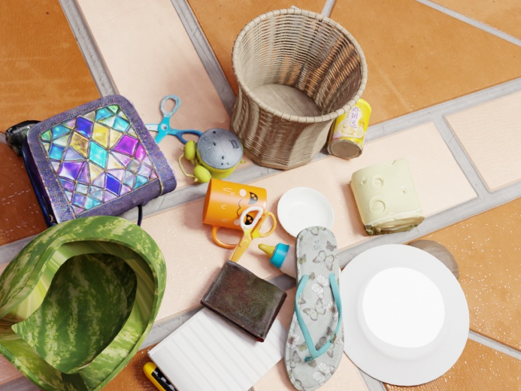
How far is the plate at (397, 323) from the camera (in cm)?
117.2
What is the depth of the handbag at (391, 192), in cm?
124.5
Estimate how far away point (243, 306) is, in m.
1.107
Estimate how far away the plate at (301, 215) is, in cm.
122.6
